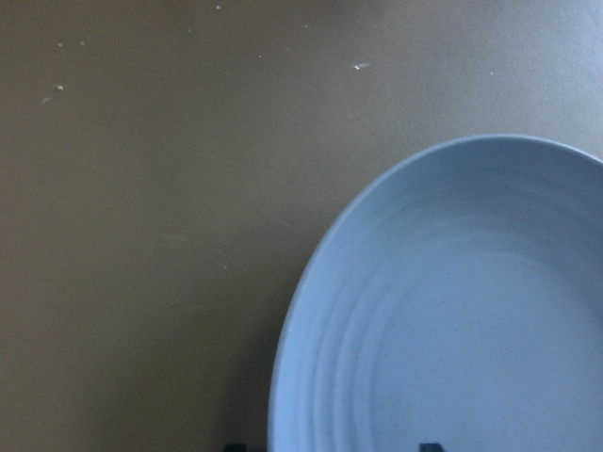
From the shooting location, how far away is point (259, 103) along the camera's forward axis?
193mm

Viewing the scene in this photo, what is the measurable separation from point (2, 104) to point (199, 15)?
88mm

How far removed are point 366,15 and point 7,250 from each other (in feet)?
0.63

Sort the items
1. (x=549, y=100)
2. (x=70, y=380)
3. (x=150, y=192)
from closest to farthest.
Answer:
(x=70, y=380) < (x=150, y=192) < (x=549, y=100)

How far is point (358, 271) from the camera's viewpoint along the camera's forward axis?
170mm

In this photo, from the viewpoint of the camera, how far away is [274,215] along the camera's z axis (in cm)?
18.2

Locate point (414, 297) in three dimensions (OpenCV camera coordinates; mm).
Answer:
(47, 29, 186)

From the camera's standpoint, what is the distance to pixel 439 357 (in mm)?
183

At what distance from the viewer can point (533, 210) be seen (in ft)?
0.67

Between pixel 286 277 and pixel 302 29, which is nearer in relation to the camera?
pixel 286 277

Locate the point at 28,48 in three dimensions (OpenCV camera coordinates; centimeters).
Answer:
(-10.8, -7.1, 17.1)

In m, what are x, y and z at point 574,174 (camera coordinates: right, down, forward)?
(0.123, -0.024, 0.197)

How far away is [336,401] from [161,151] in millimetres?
118

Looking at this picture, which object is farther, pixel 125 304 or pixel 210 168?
pixel 210 168

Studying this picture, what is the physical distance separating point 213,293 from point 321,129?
0.09m

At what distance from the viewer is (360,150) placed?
0.20m

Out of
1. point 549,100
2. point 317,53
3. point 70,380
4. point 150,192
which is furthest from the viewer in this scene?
point 549,100

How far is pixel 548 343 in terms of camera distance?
0.650ft

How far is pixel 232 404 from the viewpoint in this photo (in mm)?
160

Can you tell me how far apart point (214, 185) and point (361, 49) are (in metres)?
0.10

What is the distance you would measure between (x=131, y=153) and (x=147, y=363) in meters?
0.08

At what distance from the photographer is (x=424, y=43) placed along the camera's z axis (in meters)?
0.23
